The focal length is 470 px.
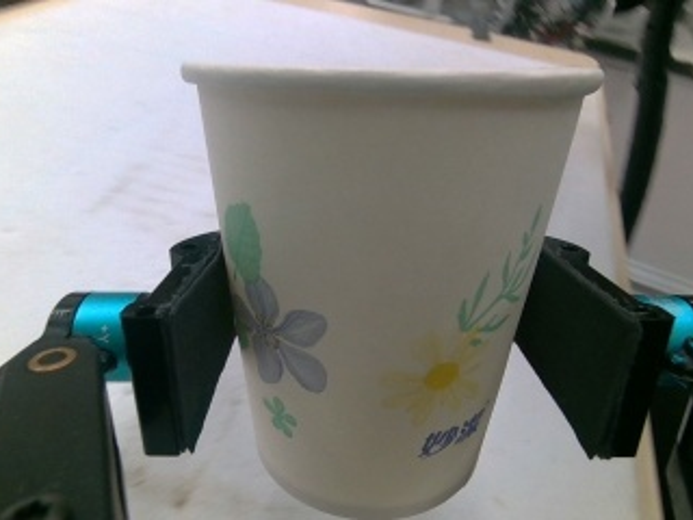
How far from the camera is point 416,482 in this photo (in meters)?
0.09

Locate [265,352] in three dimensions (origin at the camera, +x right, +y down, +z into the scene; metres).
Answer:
(-0.015, 0.017, 0.084)

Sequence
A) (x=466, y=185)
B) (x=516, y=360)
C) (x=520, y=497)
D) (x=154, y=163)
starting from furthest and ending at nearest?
(x=154, y=163), (x=516, y=360), (x=520, y=497), (x=466, y=185)

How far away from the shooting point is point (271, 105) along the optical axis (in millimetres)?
61

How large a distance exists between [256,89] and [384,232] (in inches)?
1.00

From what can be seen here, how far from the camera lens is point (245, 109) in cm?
6.4

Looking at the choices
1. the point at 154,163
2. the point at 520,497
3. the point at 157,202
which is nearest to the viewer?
the point at 520,497

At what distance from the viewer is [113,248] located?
0.22 metres

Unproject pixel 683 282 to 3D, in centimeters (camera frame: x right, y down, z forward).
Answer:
(80.9, 5.5, 114.9)

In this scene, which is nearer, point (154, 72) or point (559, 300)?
point (559, 300)

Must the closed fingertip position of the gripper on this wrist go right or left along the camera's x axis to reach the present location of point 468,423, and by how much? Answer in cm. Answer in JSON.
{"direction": "right", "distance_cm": 1.7}

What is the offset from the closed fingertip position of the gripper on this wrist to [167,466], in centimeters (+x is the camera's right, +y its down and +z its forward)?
(-6.5, 6.1, 3.9)

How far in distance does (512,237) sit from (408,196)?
0.02 metres

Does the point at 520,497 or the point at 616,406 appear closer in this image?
the point at 616,406

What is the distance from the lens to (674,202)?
1408mm

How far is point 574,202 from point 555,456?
0.578 feet

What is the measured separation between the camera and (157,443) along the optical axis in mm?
75

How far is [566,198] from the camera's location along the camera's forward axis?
298 mm

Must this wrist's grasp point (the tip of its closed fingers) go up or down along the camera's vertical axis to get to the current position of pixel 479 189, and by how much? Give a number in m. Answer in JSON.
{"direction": "up", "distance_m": 0.017}

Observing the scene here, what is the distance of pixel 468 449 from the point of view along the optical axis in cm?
9.6

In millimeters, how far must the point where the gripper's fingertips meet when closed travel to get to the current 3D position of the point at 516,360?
115

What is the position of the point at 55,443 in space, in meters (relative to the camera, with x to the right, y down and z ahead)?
(-0.031, 0.020, 0.049)

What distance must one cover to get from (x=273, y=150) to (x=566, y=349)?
6.0 cm

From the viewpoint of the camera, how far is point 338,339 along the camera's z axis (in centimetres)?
7.4

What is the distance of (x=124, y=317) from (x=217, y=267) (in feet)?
0.07

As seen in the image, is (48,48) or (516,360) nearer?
(516,360)
